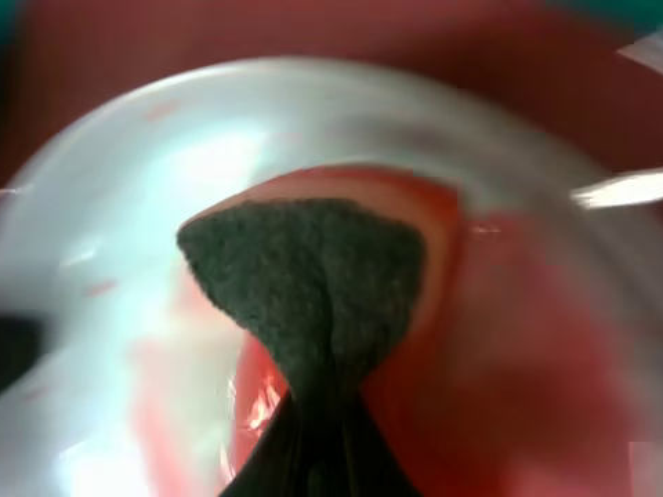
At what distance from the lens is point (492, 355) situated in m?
0.097

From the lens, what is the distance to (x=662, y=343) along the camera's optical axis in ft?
0.292

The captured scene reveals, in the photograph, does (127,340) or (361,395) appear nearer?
(361,395)

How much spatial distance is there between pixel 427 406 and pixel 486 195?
0.049m

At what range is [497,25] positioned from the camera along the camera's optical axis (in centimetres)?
9.2

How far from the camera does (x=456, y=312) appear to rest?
0.098m

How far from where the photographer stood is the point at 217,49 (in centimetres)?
11.1

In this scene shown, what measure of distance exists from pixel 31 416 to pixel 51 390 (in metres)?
0.013

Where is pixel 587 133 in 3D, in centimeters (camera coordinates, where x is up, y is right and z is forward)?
(2.3, 5.1, 9.0)

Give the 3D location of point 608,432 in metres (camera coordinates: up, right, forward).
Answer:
(-0.038, 0.057, 0.094)

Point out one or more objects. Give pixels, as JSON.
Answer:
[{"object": "dark grey sponge", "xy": [303, 282]}]

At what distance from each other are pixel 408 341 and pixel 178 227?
0.064m

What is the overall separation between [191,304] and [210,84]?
5.7 cm

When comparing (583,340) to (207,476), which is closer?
(583,340)

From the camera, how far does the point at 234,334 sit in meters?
0.118

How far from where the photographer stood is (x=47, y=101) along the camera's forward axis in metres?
0.130

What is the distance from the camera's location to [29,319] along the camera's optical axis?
130 millimetres
